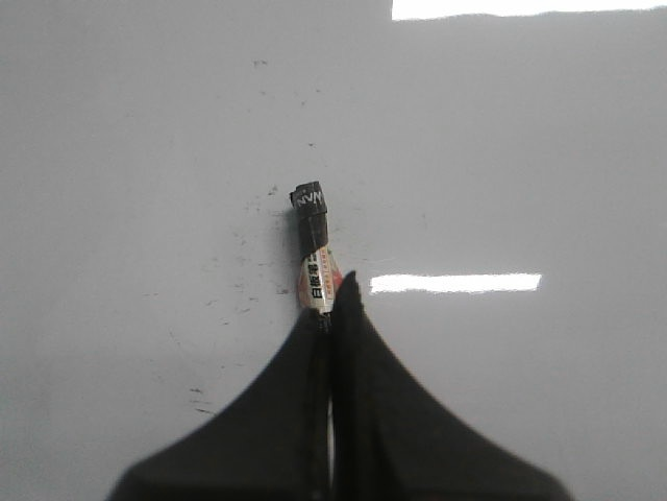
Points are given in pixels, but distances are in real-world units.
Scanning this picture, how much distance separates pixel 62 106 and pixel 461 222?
281mm

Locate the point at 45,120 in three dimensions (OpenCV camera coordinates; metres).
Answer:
(-0.196, -0.072, 0.350)

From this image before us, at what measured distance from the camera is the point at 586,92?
35.2cm

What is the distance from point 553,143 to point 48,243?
342mm

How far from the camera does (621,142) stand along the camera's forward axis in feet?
1.14

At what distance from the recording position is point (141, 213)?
34.0 centimetres

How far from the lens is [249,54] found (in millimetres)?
357

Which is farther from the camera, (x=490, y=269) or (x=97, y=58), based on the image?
(x=97, y=58)

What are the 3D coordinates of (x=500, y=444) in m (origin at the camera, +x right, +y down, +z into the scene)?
(0.103, 0.133, 0.317)

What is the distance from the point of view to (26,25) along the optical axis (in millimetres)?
360

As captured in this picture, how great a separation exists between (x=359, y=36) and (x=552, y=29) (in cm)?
13.5

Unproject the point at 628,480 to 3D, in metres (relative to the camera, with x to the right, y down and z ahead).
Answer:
(0.179, 0.154, 0.313)

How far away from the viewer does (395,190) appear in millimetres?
343

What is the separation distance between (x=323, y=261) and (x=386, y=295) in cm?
5.2

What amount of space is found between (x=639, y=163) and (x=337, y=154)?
0.663 ft

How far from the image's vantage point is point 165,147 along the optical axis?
34.7cm

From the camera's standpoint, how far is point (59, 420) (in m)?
0.32

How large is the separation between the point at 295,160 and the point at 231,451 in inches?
11.50

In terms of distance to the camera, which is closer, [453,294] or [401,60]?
[453,294]

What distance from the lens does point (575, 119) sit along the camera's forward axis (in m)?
0.35
